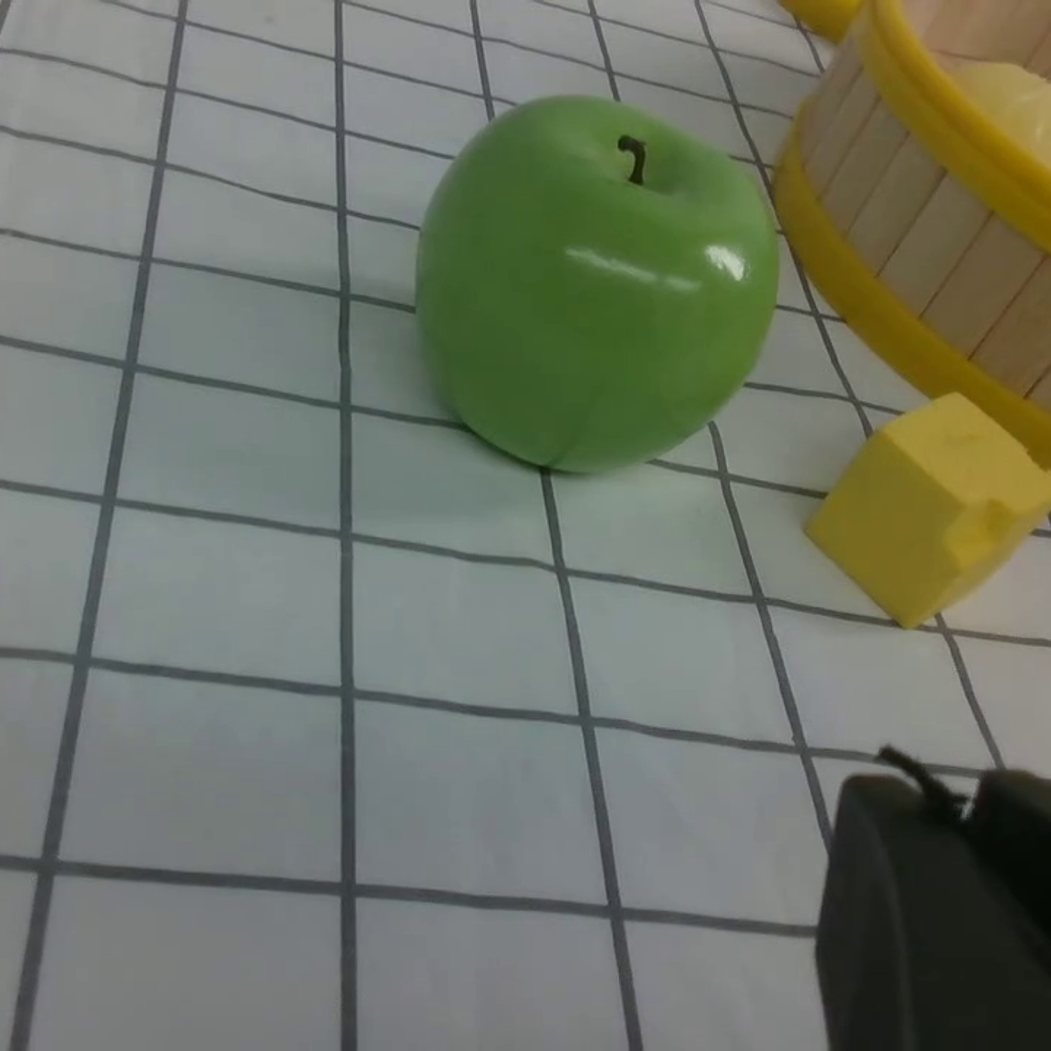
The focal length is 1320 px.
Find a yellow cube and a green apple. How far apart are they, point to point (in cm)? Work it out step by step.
Yellow cube: at (942, 498), depth: about 28.6 cm
Green apple: at (597, 235), depth: about 26.2 cm
Offset across the image: about 9.3 cm
Depth offset = 28.6 - 26.2 = 2.4 cm
Distance = sqrt(offset across the image^2 + depth offset^2) = sqrt(9.3^2 + 2.4^2) = 9.6 cm
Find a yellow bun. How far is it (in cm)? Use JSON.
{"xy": [1019, 99], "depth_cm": 37.2}
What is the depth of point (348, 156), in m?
0.371
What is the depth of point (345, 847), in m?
0.223
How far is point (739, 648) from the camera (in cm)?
28.3
